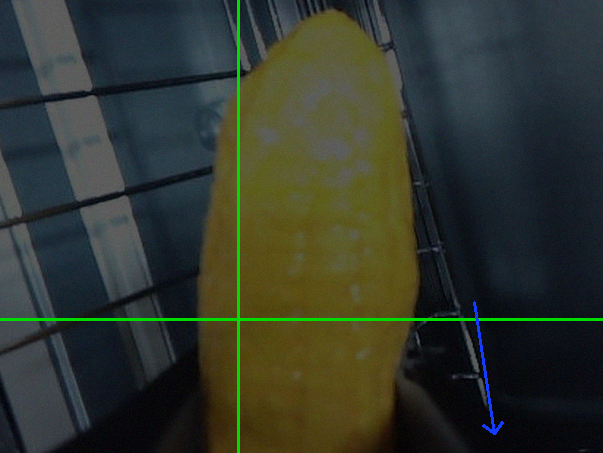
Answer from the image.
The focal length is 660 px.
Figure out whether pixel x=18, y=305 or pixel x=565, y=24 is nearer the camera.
Should be pixel x=18, y=305.
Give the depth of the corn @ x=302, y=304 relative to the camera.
About 0.098 m from the camera.
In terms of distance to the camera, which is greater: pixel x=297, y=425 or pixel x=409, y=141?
Looks like pixel x=409, y=141.
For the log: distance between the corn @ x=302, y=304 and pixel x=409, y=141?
Roughly 0.213 m.
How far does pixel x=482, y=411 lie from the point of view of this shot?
Its depth is about 0.103 m.
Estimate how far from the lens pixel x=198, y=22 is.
0.259 m or so.
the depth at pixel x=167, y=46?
0.247 m.
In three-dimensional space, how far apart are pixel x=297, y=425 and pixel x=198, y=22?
I'd say 0.198 m.
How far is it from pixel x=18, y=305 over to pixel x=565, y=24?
My estimate is 0.227 m.
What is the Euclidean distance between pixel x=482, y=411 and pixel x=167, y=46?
About 0.190 m, straight-line.
